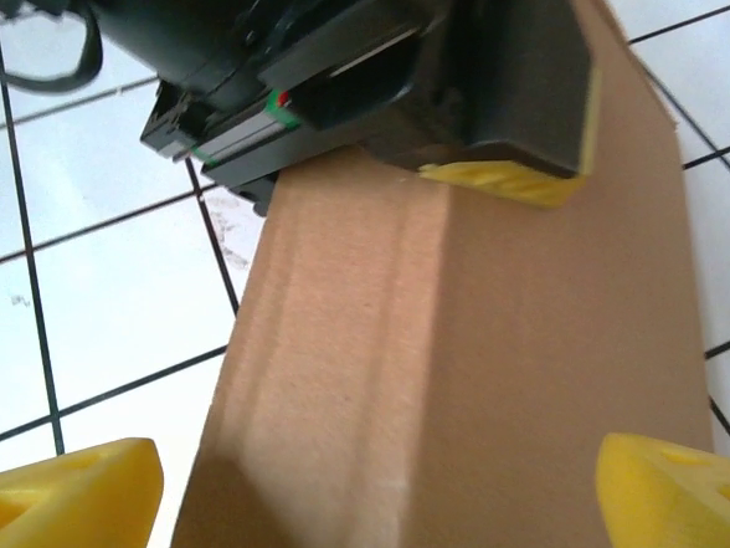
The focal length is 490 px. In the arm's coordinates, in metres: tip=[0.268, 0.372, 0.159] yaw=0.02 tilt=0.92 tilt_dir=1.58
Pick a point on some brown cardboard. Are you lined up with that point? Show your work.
Brown cardboard: pixel (365, 475)
Spot straight below the gripper: (378, 462)
Offset right in the picture ≈ -0.002 m
Offset up in the picture ≈ -0.003 m
Picture right, in the arm's axes = (cos(yaw), sin(yaw)) = (cos(0.02), sin(0.02)) = (1.000, 0.020)
Picture up, in the arm's axes = (-sin(yaw), cos(yaw)) = (-0.020, 1.000)
Move = offset right × picture right + offset up × picture up = -0.002 × (1.000, 0.020) + (-0.003) × (-0.020, 1.000) = (-0.002, -0.003) m
Target = tip + move = (0.268, 0.372) + (-0.002, -0.003) = (0.266, 0.369) m
Distance to move = √((-0.002)² + (-0.003)²) = 0.004 m
Lined up (within 0.02 m)? 0.004 < 0.02, so yes
